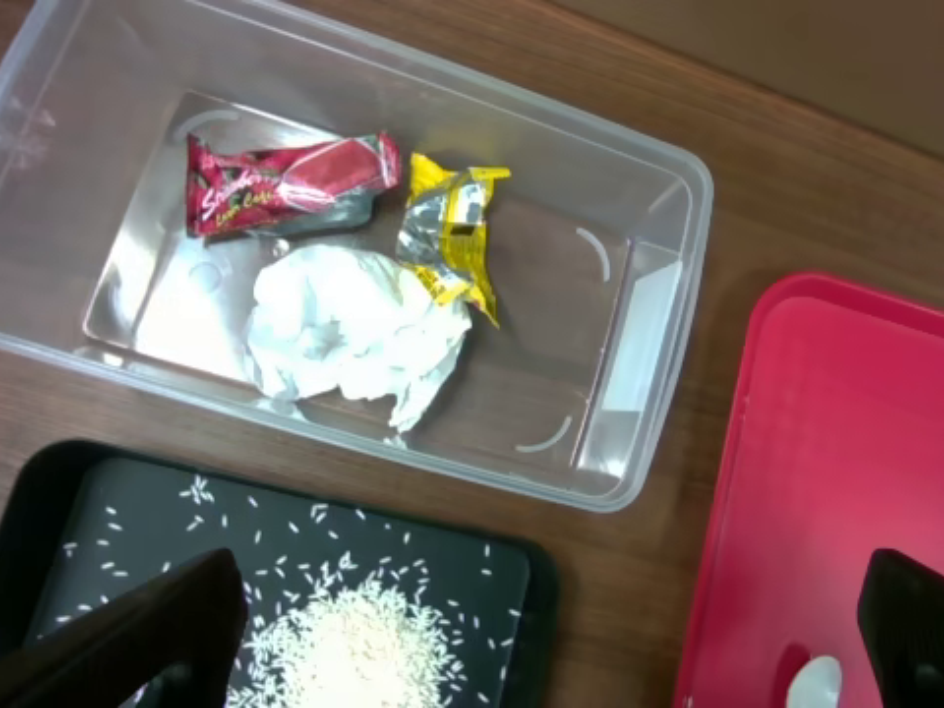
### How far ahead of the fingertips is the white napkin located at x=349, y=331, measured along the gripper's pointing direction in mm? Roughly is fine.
251 mm along the approach axis.

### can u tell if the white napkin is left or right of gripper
left

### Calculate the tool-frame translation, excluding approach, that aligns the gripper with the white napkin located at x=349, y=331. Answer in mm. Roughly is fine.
The alignment correction needed for the white napkin located at x=349, y=331 in the end effector's frame is 115 mm to the left and 71 mm down.

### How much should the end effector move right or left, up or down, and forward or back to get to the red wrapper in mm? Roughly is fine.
139 mm to the left, 2 mm up and 280 mm forward, gripper frame.

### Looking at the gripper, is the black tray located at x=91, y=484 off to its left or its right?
Left, no doubt.

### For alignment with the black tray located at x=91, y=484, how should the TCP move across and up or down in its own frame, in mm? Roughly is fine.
To center the black tray located at x=91, y=484 on the tool axis, the gripper moves 251 mm to the left and 141 mm down.

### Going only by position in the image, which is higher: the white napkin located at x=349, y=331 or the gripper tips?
In the image, the white napkin located at x=349, y=331 appears higher than the gripper tips.

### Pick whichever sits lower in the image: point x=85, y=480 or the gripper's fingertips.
In the image, the gripper's fingertips appear lower than point x=85, y=480.

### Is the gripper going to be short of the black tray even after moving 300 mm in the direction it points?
nope

